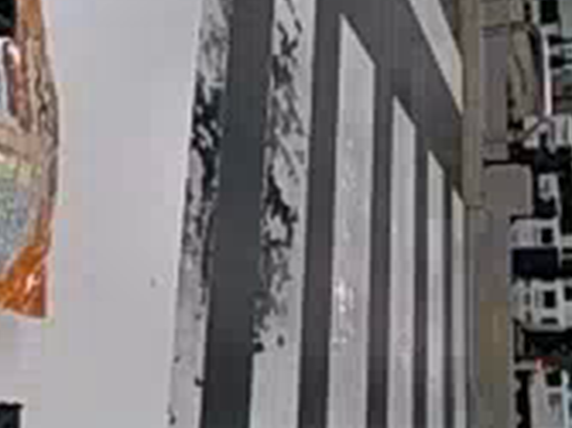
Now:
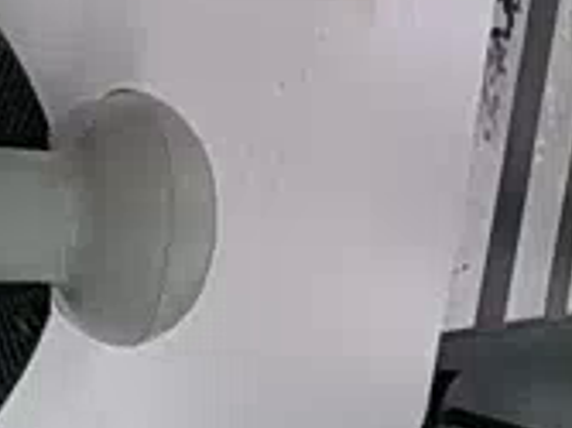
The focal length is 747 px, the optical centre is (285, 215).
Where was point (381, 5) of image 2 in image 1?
[33, 340]
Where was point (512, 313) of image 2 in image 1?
out of view
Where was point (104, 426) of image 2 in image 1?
out of view
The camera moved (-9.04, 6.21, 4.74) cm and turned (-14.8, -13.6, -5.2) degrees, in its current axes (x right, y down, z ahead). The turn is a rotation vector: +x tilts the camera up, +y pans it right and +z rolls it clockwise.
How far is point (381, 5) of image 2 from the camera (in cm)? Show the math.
In image 1: (33, 340)
Lens distortion: small
With the camera's turn undone = (33, 340) rotated by (14.8, 13.6, 5.2) degrees = (220, 129)
Disparity in x = 220 - 381 = -161 px
Pixels from centre = 220 - 285 = -65 px
Depth = (focal length * move right - pixels from centre * move ahead) / disparity = (747 * (-9.04) - (-65) * 4.74) / (-161) = (-6752.88 - (-308.1)) / (-161) = -6444.78 / (-161) = 40.0 cm
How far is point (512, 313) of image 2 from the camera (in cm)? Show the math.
In image 1: out of view, so can't triangulate
Depth ≈ 305.5 cm
